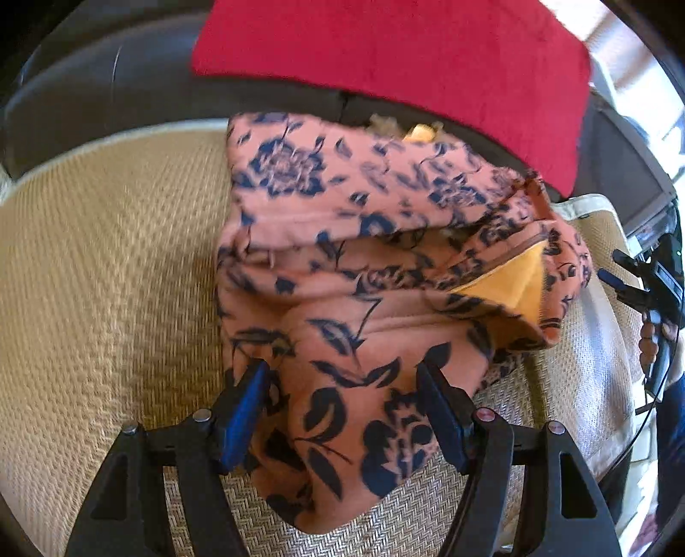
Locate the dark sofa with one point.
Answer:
(107, 86)

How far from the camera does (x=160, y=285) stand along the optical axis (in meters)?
0.152

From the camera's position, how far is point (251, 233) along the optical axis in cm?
17.3

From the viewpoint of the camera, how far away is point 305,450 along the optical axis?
0.307 ft

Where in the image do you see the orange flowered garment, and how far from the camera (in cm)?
[364, 266], 20.1 cm

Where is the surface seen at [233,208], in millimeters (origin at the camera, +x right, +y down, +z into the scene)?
(-82, -64, 185)

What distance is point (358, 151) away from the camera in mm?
257

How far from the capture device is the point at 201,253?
17.2cm

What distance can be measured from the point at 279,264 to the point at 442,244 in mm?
157

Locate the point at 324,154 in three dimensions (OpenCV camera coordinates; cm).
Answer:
(-1.5, -13.7, 23.8)

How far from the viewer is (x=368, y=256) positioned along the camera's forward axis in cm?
20.5

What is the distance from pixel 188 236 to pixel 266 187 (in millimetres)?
74

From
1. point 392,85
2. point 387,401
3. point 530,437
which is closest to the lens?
point 530,437

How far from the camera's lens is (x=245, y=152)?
0.669 ft

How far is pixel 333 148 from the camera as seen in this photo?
24.5 cm

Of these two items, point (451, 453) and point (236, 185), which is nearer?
point (451, 453)

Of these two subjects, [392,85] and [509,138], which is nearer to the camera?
[392,85]

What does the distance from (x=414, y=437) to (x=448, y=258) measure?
17.4 cm

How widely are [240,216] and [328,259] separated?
0.239ft
